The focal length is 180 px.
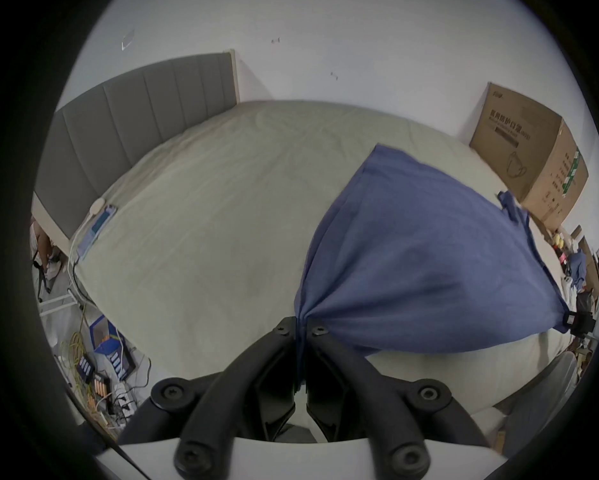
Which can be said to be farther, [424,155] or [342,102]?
[342,102]

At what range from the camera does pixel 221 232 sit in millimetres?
234

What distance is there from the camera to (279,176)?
31.6 centimetres

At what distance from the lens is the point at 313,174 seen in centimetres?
31.9

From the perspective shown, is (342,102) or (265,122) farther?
(342,102)

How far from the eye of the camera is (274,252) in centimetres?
21.4

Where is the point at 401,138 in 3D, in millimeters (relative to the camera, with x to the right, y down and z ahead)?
(348, -351, 496)

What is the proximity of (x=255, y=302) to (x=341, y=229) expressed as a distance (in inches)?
5.46

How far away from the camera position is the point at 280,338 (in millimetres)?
79

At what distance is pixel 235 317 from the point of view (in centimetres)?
16.5

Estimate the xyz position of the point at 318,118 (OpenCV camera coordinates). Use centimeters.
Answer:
(6.6, -44.2, 56.6)

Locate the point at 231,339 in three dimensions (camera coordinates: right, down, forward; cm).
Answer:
(-6.6, 9.6, 15.2)

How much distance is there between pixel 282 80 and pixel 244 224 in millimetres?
1063

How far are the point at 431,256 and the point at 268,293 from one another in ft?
0.687

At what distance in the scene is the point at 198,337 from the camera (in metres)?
0.149

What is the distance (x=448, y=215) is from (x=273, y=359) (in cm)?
34.0

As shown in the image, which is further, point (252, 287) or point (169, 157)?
point (169, 157)

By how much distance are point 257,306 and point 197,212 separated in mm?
186

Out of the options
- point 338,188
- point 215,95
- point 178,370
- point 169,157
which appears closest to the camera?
point 178,370

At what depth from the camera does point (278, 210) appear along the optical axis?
0.851 feet

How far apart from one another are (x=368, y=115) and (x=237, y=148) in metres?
0.646

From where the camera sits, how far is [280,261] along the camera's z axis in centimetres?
20.7

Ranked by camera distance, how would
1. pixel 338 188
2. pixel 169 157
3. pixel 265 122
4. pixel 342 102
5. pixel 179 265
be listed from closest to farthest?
1. pixel 179 265
2. pixel 338 188
3. pixel 169 157
4. pixel 265 122
5. pixel 342 102
